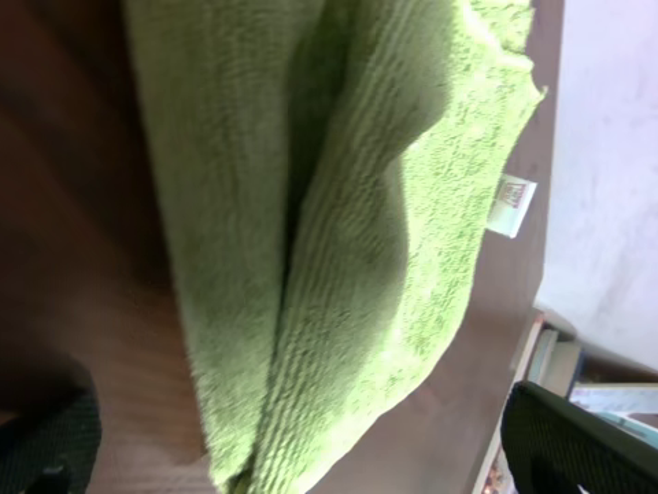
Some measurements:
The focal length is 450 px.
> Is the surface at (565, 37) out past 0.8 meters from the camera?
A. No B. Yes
A.
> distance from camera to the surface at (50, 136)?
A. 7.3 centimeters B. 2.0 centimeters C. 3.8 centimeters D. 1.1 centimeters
A.
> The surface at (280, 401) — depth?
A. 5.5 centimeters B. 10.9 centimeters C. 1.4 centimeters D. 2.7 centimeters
B.
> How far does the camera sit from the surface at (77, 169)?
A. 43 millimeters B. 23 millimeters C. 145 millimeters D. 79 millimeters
D.
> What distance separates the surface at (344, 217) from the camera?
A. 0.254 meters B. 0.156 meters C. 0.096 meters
C.
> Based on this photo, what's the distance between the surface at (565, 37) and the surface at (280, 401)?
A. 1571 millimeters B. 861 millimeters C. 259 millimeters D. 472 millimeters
D.
